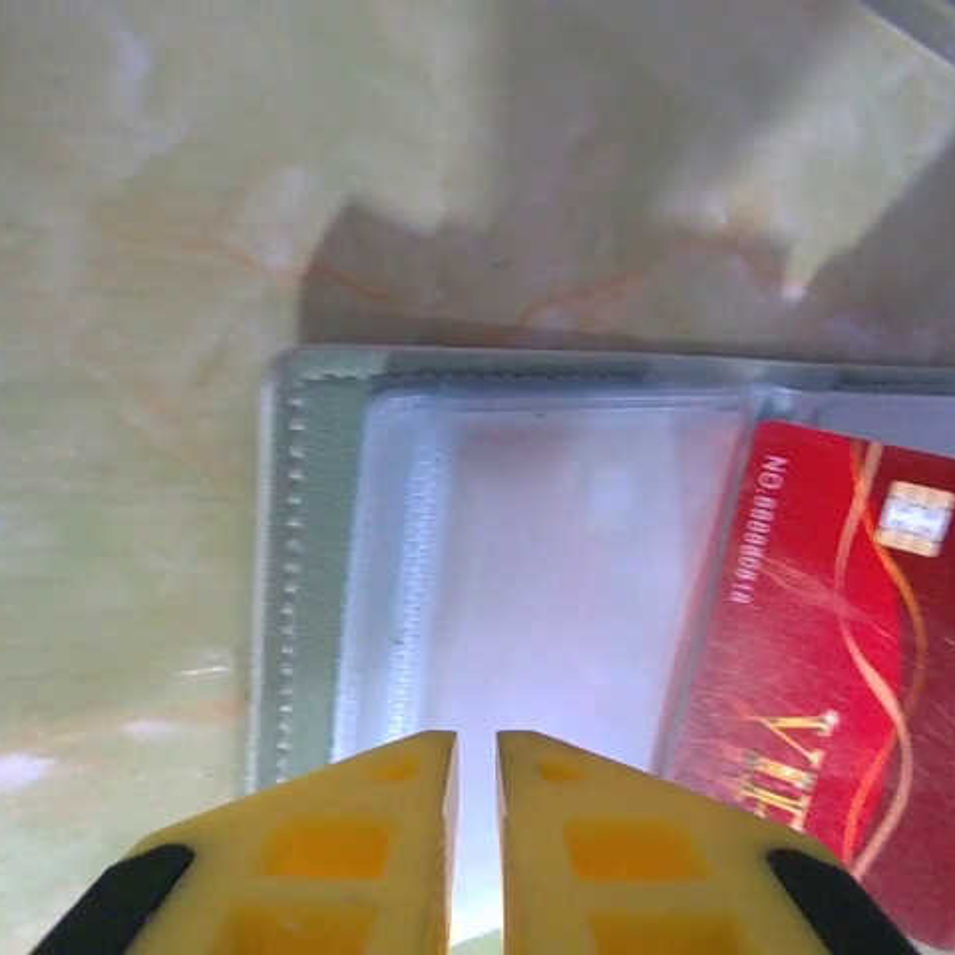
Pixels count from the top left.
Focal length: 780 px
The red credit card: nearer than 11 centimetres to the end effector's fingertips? yep
